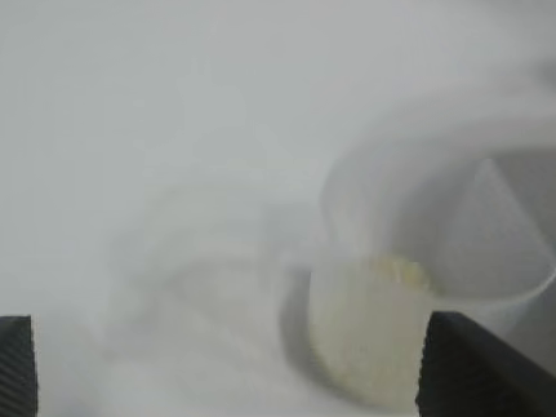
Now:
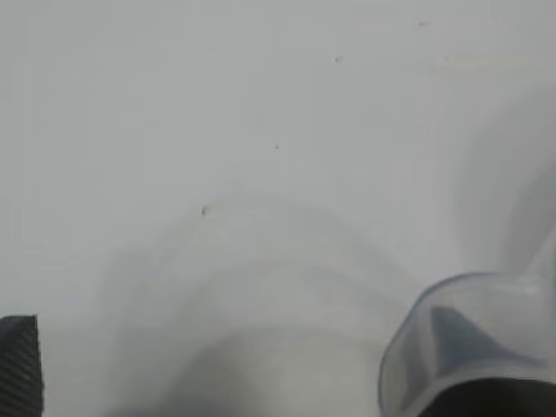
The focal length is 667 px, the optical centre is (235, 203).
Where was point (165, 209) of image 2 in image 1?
[146, 170]
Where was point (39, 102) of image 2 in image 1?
[52, 105]
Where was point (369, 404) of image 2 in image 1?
[289, 282]
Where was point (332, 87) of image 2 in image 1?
[266, 77]
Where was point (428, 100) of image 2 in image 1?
[340, 81]
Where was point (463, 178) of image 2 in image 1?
[363, 134]
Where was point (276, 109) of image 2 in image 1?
[225, 96]
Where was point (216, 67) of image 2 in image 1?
[179, 71]
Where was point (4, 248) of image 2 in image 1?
[37, 202]
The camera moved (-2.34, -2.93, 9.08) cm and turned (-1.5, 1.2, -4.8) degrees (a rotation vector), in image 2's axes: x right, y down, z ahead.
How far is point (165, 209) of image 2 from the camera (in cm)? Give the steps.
Match in image 1: (146, 170)
Lens distortion: small
Corrected for the turn = (146, 170) rotated by (1.5, -1.2, 4.8) degrees = (135, 144)
Parallax in y = 144 - 209 = -65 px
Pixels from centre = 144 - 203 = -59 px
Depth = (focal length * move down - pixels from centre * move ahead) / parallax = (667 * (-2.93) - (-59) * 9.08) / (-65) = (-1954.31 - (-535.72)) / (-65) = -1418.59 / (-65) = 21.8 cm
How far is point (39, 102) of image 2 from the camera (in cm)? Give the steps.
Match in image 1: (52, 105)
Lens distortion: small
Corrected for the turn = (52, 105) rotated by (1.5, -1.2, 4.8) degrees = (46, 71)
Parallax in y = 71 - 102 = -31 px
Pixels from centre = 71 - 203 = -132 px
Depth = (focal length * move down - pixels from centre * move ahead) / parallax = (667 * (-2.93) - (-132) * 9.08) / (-31) = (-1954.31 - (-1198.56)) / (-31) = -755.75 / (-31) = 24.4 cm
